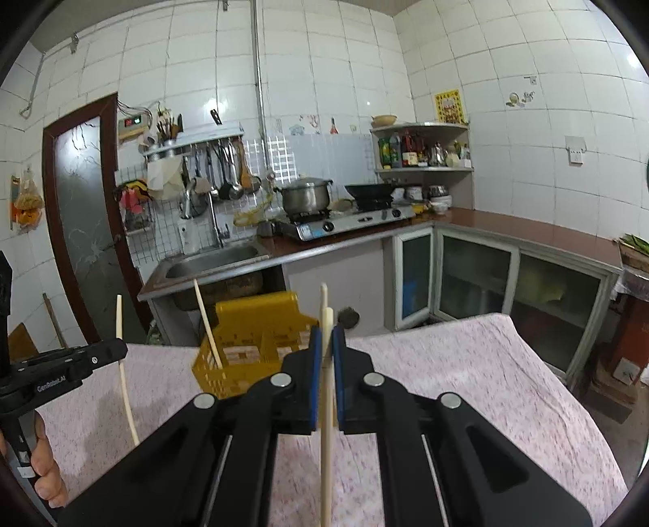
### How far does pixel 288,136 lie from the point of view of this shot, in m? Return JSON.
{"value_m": 1.431}

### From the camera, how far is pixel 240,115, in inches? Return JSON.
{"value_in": 49.8}

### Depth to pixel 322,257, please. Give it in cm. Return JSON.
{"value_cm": 115.4}

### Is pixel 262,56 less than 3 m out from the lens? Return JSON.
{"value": true}

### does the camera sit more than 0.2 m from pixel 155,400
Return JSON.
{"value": true}

